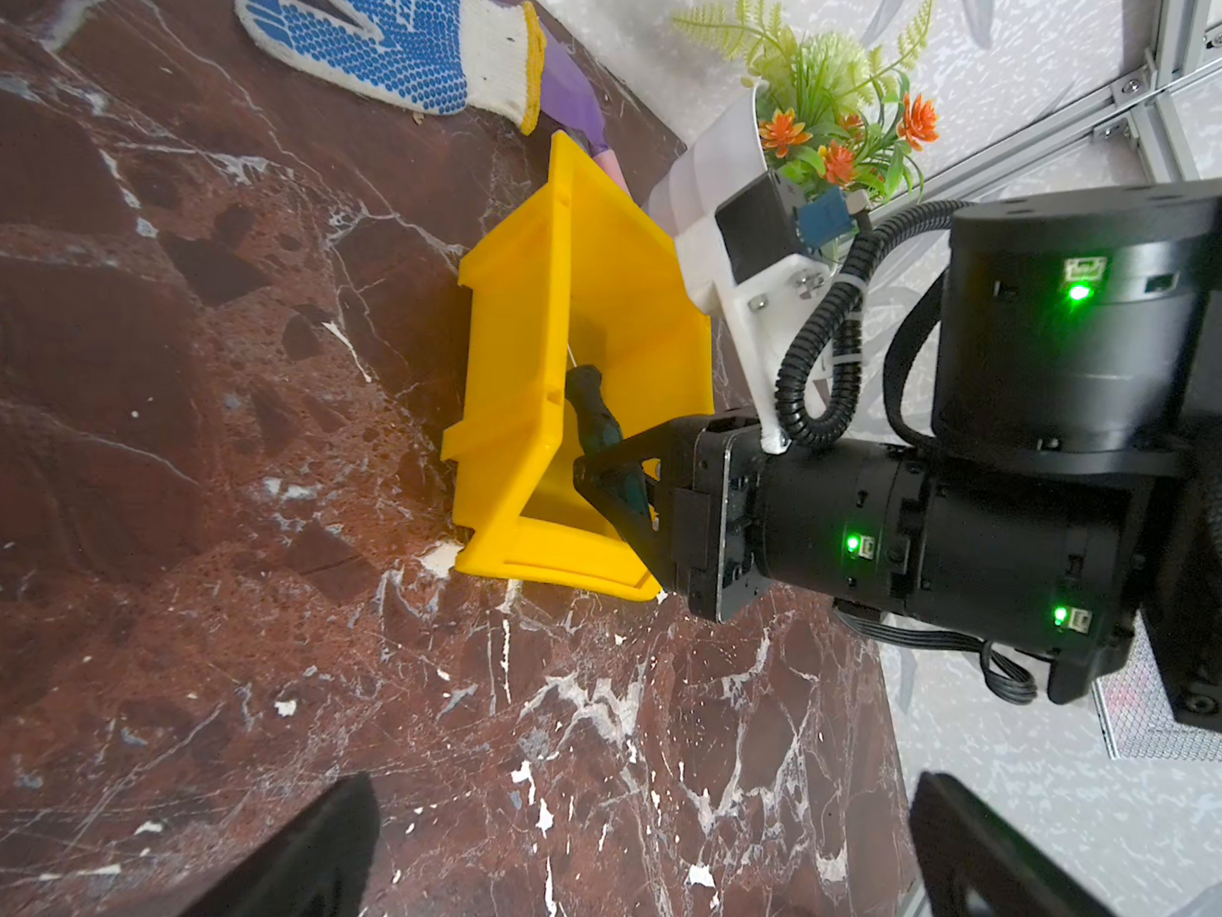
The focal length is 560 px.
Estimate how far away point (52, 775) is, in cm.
14.6
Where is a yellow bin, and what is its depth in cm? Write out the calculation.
Position in the image: (604, 303)
Endpoints: (469, 354), (711, 377)
Size in pixels = √((711 - 469)² + (377 - 354)²) = 243 px
True size ≈ 12.8 cm
Depth = focal length × true size / size in pixels = 560 × 12.8 / 243 = 29.5 cm
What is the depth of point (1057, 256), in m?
0.130
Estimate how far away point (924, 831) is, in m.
0.091
